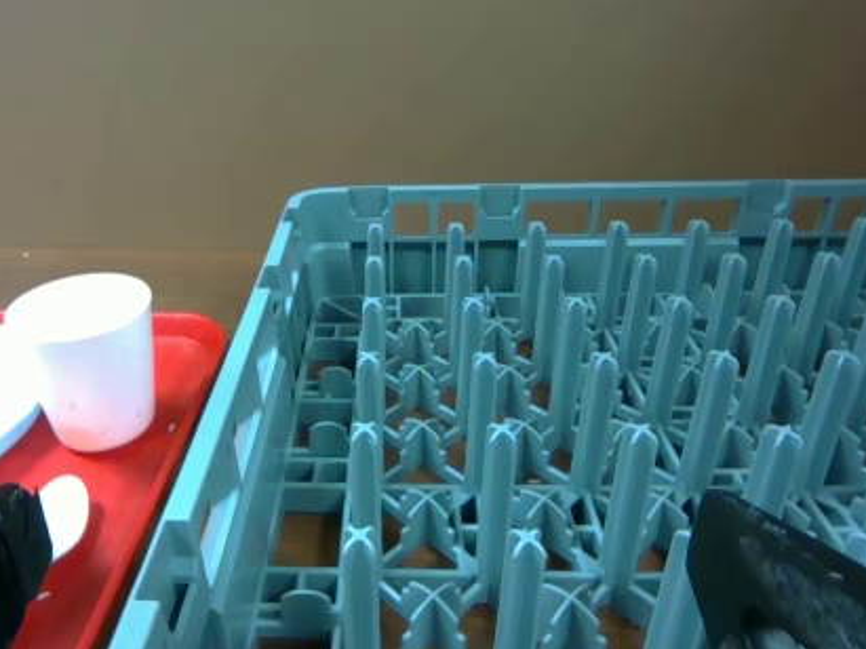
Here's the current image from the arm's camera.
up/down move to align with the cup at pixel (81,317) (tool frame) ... 10.7 centimetres down
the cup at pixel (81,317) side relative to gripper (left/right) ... left
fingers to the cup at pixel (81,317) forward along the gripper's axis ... 25.5 centimetres
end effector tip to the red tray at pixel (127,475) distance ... 30.9 centimetres
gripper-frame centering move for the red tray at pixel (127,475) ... 12.8 centimetres left, then 18.2 centimetres down
